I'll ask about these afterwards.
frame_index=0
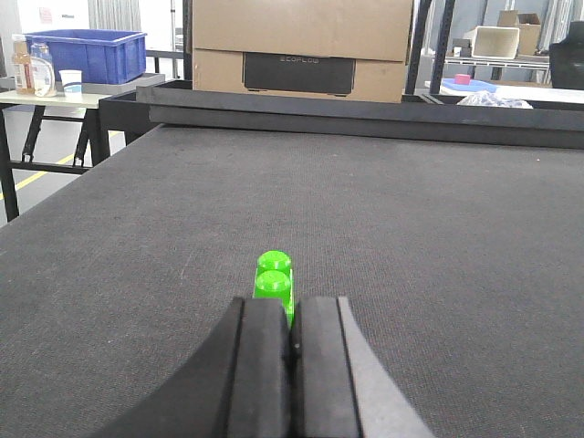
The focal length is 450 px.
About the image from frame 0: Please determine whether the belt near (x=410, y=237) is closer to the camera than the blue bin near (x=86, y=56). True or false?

True.

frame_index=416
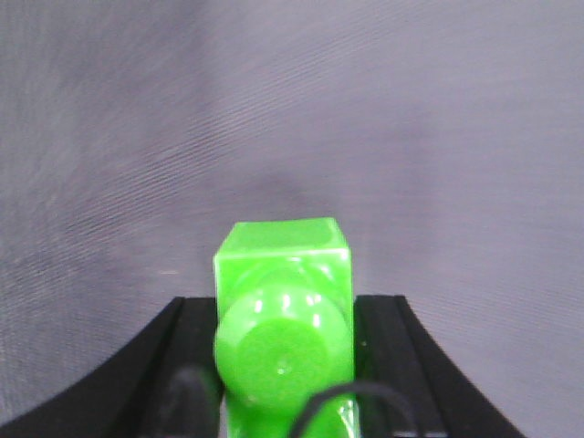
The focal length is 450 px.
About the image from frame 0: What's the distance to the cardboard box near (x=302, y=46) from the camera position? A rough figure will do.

94 cm.

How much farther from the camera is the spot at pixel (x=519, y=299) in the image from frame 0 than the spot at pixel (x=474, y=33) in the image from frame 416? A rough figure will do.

24 cm.

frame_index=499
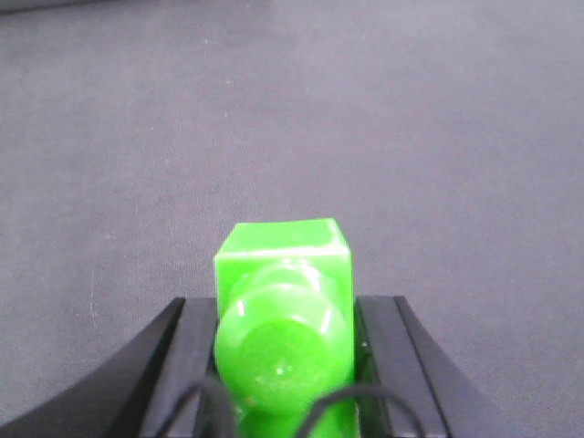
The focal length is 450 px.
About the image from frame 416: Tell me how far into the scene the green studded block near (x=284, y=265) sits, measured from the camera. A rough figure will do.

10 cm.

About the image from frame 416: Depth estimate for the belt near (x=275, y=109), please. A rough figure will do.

17 cm.

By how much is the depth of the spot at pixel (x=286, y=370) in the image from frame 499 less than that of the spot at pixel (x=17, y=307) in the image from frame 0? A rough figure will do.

27 cm.

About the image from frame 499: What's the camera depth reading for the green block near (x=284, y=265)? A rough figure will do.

10 cm.

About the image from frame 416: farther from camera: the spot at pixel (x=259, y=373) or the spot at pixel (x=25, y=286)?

The spot at pixel (x=25, y=286).

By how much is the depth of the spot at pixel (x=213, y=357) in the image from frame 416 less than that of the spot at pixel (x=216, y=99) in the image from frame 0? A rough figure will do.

86 cm.

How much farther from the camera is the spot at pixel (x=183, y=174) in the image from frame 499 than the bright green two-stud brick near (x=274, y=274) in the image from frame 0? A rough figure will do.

23 cm.

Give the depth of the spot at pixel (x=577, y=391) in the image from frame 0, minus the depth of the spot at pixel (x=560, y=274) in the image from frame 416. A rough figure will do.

13 cm.

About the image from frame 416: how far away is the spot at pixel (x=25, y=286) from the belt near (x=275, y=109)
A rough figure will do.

12 cm.

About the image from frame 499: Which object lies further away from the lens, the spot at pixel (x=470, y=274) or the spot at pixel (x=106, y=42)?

The spot at pixel (x=106, y=42).

